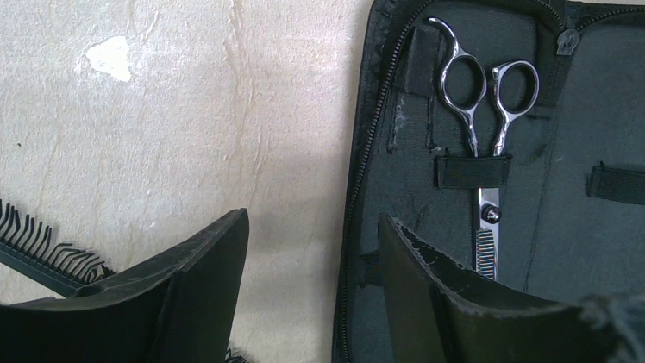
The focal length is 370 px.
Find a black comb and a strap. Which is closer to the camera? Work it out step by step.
Black comb: at (12, 240), depth ≈ 15.4 cm
Strap: at (622, 185), depth ≈ 18.5 cm
Comparison: 15.4 < 18.5
Closer to the camera: black comb
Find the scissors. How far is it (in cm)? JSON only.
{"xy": [486, 195], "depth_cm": 18.5}
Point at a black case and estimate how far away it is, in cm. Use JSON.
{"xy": [596, 229], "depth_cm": 19.6}
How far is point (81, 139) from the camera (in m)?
0.153
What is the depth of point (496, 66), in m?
0.173
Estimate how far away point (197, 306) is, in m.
0.089
